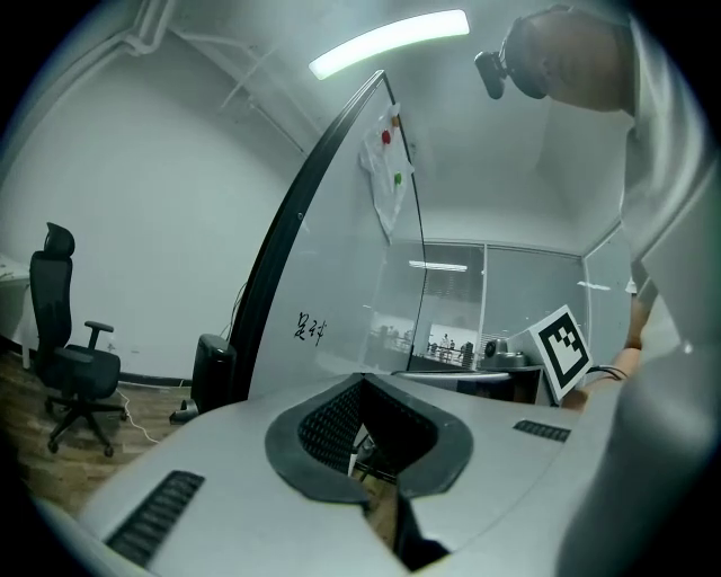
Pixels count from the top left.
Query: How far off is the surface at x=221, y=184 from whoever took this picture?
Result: 135 cm
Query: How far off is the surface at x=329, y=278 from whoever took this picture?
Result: 19 cm
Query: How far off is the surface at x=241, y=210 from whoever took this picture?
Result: 162 cm
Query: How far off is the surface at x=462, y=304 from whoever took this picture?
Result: 166 cm
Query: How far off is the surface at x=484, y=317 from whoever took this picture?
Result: 152 cm
